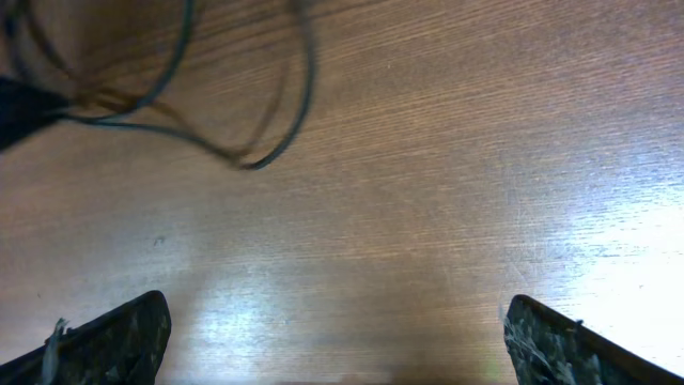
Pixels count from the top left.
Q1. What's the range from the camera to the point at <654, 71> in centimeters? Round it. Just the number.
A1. 20

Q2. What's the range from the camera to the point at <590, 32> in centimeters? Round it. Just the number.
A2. 20

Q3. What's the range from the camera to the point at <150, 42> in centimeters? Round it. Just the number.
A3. 29

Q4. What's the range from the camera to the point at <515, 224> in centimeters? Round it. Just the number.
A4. 24

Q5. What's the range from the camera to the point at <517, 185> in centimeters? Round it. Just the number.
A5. 23

